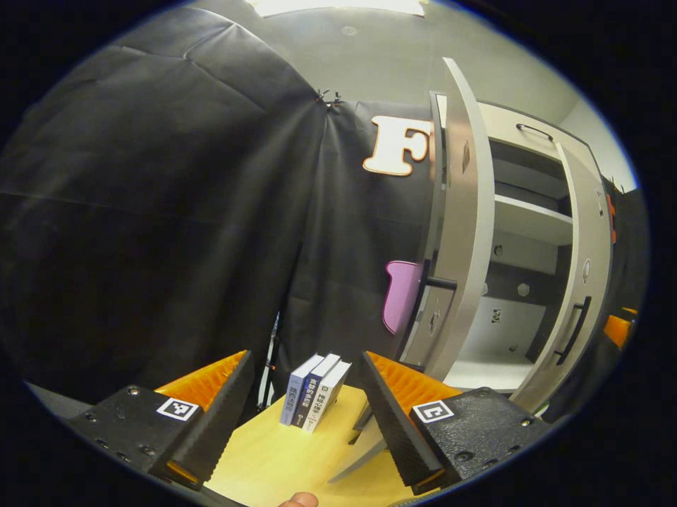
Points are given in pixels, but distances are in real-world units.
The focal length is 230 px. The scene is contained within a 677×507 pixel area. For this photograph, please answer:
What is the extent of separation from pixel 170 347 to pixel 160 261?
8.28 inches

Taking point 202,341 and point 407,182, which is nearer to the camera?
point 202,341

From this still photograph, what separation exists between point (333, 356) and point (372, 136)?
2.895 ft

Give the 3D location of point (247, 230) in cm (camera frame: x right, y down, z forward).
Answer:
(-22.4, -6.5, 51.9)

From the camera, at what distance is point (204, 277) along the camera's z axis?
0.41 m

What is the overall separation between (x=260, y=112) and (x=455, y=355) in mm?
705

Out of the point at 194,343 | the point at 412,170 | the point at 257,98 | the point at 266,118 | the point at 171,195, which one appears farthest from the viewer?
the point at 412,170

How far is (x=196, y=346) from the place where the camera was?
393 millimetres

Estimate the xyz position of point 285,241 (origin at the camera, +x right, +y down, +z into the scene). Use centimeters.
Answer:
(-16.2, -4.1, 68.1)

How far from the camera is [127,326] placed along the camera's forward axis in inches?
9.71

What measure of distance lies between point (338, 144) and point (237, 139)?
49.9cm

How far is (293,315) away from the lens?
28.54 inches

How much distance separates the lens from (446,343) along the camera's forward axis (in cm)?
14.2

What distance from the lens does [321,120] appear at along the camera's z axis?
83.3cm

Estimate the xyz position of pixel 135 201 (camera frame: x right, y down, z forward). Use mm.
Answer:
(-328, -101, 248)

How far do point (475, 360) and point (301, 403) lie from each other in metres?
0.49

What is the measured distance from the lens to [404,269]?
65.9 cm

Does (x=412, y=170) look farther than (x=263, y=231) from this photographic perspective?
Yes

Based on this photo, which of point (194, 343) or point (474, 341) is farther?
point (474, 341)

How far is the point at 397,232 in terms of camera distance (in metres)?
0.70

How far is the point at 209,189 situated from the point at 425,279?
441mm

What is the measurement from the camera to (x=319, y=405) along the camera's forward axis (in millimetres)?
414

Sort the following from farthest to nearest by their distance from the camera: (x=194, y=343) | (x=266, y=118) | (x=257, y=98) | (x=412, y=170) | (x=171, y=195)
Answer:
(x=412, y=170), (x=266, y=118), (x=257, y=98), (x=194, y=343), (x=171, y=195)
